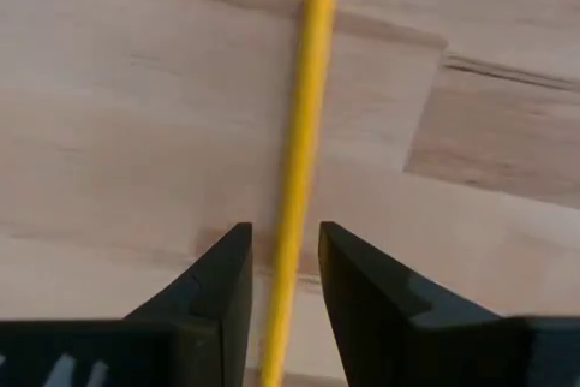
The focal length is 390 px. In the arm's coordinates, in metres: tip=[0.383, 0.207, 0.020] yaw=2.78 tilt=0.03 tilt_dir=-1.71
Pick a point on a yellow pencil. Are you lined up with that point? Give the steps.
Yellow pencil: pixel (300, 160)
Spot straight below the gripper: (285, 205)
Error right in the picture ≈ 0.003 m
Error up in the picture ≈ 0.016 m
Picture right, in the arm's axes = (cos(yaw), sin(yaw)) = (cos(2.78), sin(2.78)) = (-0.935, 0.354)
Picture up, in the arm's axes = (-sin(yaw), cos(yaw)) = (-0.354, -0.935)
Move = error right × picture right + error up × picture up = 0.003 × (-0.935, 0.354) + 0.016 × (-0.354, -0.935) = (-0.008, -0.014) m
Target = tip + move = (0.383, 0.207) + (-0.008, -0.014) = (0.375, 0.193) m
Length of the move = √((-0.008)² + (-0.014)²) = 0.016 m
Lined up (within 0.02 m)? 0.016 < 0.02, so yes
